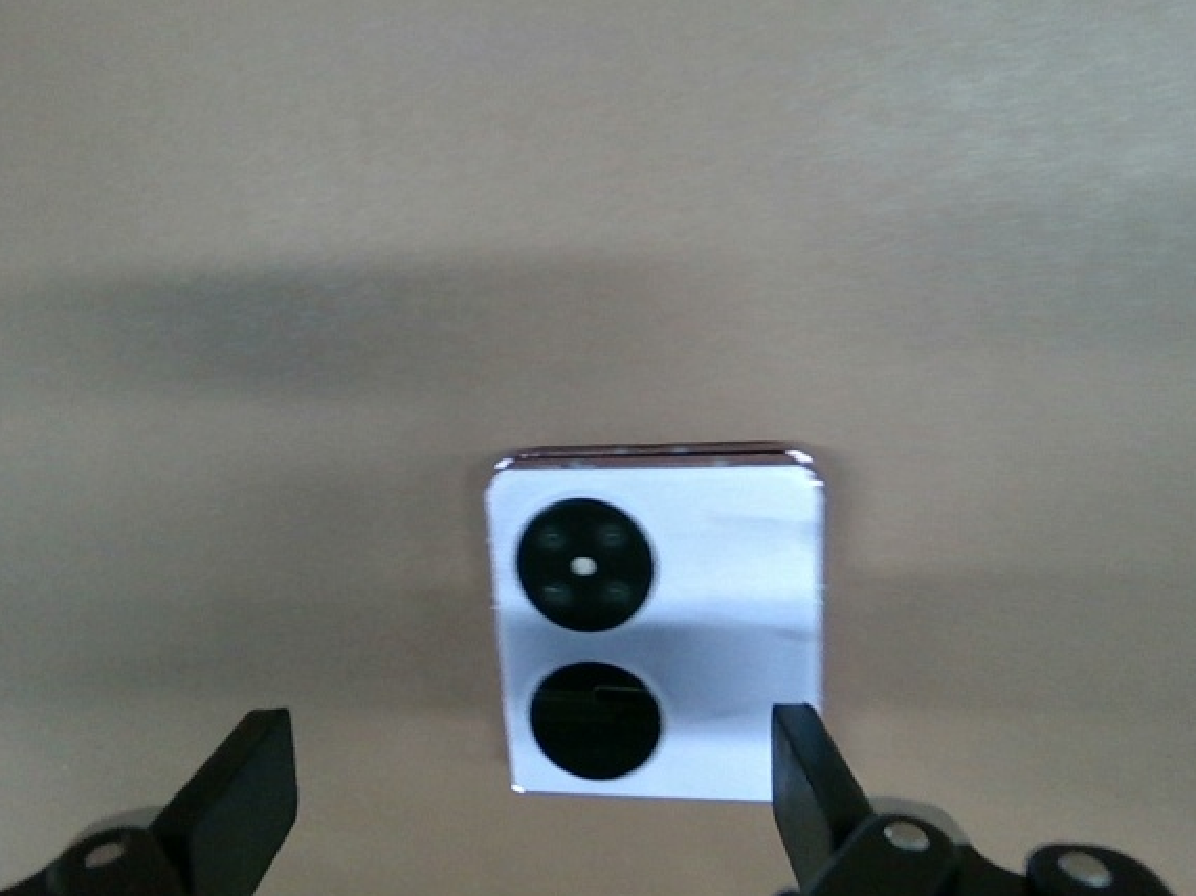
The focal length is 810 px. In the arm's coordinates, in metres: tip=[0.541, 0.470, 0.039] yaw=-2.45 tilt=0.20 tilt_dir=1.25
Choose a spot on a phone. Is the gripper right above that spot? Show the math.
Phone: at (656, 622)
Spot straight below the gripper: (559, 656)
Offset right in the image: about 0.023 m
Offset up in the image: about 0.010 m
Image right, in the arm's axes = (cos(yaw), sin(yaw)) = (cos(-2.45), sin(-2.45)) = (-0.770, -0.638)
Image up, in the arm's axes = (-sin(yaw), cos(yaw)) = (0.638, -0.770)
Move = offset right * image right + offset up * image up = 0.023 * (-0.770, -0.638) + 0.010 * (0.638, -0.770) = (-0.011, -0.022) m
New position = tip + move = (0.541, 0.470) + (-0.011, -0.022) = (0.530, 0.448) m
Length of the move = sqrt((-0.011)^2 + (-0.022)^2) = 0.025 m
Lined up (within 0.02 m)? 0.025 >= 0.02, so no
